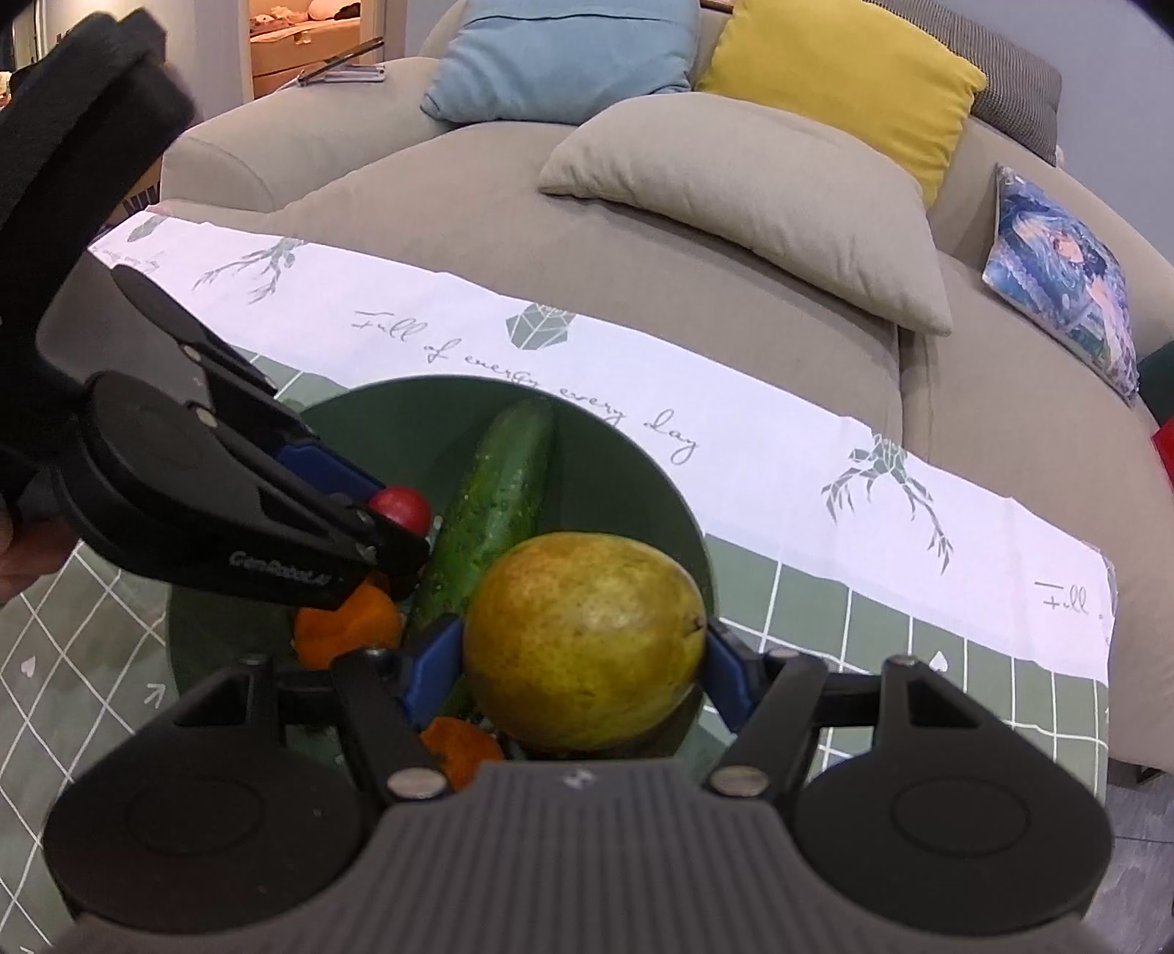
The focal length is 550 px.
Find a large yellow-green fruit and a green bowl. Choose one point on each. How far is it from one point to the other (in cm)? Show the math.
Large yellow-green fruit: at (585, 630), depth ~ 11.1 cm
Green bowl: at (413, 432), depth ~ 25.0 cm
Difference in the image plane ~ 9.8 cm
Depth difference = 25.0 - 11.1 = 13.9 cm
Straight-line distance = sqrt(difference in the image plane**2 + depth difference**2) = sqrt(9.8**2 + 13.9**2) = 17.0 cm
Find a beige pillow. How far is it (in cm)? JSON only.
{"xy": [789, 187], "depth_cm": 46.2}
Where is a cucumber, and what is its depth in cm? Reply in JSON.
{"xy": [491, 514], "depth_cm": 20.8}
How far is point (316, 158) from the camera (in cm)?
59.4
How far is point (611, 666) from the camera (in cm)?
11.0
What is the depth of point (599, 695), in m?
0.11
